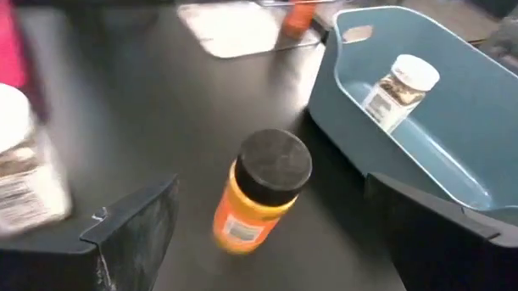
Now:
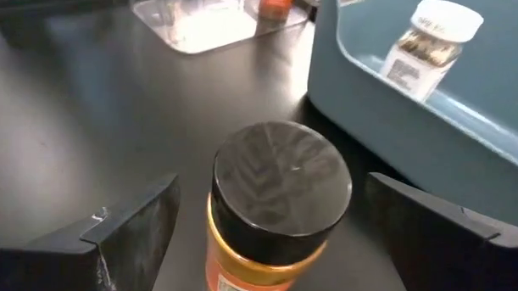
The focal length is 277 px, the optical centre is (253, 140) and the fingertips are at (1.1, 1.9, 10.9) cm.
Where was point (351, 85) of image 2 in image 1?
[340, 108]
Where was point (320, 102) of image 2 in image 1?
[316, 115]
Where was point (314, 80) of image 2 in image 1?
[314, 99]
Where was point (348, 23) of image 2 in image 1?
[348, 56]
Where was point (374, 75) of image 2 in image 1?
[357, 105]
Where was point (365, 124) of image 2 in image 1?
[346, 139]
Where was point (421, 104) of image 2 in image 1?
[387, 135]
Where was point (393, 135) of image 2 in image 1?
[364, 151]
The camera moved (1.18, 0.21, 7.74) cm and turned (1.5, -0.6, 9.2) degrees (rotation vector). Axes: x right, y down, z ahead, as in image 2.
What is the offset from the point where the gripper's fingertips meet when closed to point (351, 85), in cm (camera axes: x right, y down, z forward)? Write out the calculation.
Same point in image 1: (340, 108)
Lens distortion: small
Without the rotation = (340, 108) rotated by (-1.5, 0.6, -9.2) degrees = (337, 101)
Shift in y = 101 - 85 = 16 px
Pixels from centre = 101 - 140 = -39 px
Depth = (focal length * move down - pixels from centre * move ahead) / shift = (277 * 0.21 - (-39) * 7.74) / 16 = (58.17 - (-301.86)) / 16 = 360.03 / 16 = 22.5 cm
Right of the camera = (x - centre x) * depth / focal length = (351 - 253) * 22.5 / 277 = 8.0 cm
Down from the camera = (y - centre y) * depth / focal length = (85 - 140) * 22.5 / 277 = -4.5 cm
Offset = (right, down, depth) - fingertips = (8.0, -4.5, 22.5) - (1.1, 1.9, 10.9) = (6.9, -6.4, 11.6) cm
Would closing now pinch that exact spot? no
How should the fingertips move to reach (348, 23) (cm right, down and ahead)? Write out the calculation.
Same point in image 1: (348, 56)
Lens distortion: small
Without the rotation = (348, 56) rotated by (-1.5, 0.6, -9.2) degrees = (336, 49)
Shift in y = 49 - 23 = 26 px
Pixels from centre = 49 - 140 = -91 px
Depth = (focal length * move down - pixels from centre * move ahead) / shift = (277 * 0.21 - (-91) * 7.74) / 26 = (58.17 - (-704.34)) / 26 = 762.51 / 26 = 29.3 cm
Right of the camera ~ 10.2 cm
Down from the camera ~ -12.5 cm
Offset = (right, down, depth) - fingertips = (10.2, -12.5, 29.3) - (1.1, 1.9, 10.9) = (9.1, -14.4, 18.4) cm
Would closing now pinch that exact spot? no
